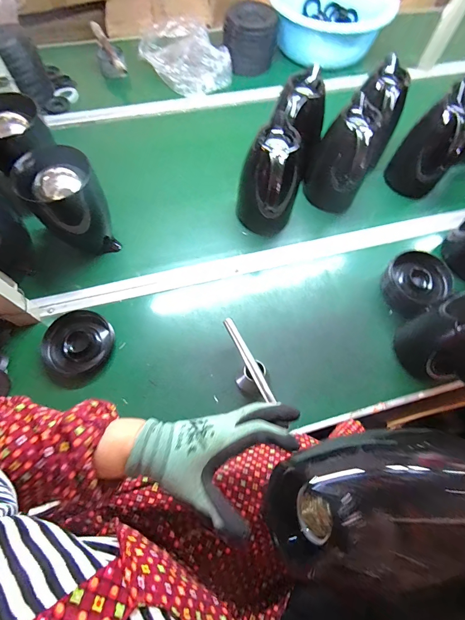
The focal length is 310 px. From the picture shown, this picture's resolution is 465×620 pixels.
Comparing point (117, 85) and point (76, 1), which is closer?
point (117, 85)

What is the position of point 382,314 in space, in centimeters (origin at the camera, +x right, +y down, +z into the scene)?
(31.2, 1.0, 64.8)

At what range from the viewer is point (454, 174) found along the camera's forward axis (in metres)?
0.83

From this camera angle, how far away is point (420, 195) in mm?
780

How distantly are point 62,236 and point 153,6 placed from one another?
4.329 feet

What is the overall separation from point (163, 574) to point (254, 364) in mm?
313

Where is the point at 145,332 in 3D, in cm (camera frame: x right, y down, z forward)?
(-17.1, 4.5, 61.4)

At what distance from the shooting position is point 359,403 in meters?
0.57

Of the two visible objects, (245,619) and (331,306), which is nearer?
(245,619)

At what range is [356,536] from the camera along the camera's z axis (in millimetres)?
313

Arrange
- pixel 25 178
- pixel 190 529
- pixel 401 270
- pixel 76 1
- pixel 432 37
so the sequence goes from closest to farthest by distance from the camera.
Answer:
pixel 190 529, pixel 25 178, pixel 401 270, pixel 432 37, pixel 76 1

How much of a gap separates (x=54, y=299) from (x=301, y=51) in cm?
99.6

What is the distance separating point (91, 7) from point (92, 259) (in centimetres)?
130.6

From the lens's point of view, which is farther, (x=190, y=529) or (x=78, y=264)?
(x=78, y=264)

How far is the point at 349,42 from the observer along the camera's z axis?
933 mm

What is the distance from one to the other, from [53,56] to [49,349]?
0.89 meters

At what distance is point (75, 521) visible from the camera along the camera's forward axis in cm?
36.2

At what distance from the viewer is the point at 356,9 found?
3.471 feet

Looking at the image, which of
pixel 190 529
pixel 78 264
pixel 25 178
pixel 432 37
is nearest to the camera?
pixel 190 529

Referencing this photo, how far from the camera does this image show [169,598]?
23.8 centimetres

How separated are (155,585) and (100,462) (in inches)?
4.48

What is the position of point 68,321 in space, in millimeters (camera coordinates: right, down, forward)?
(-311, 22, 591)

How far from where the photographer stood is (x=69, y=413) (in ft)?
1.00
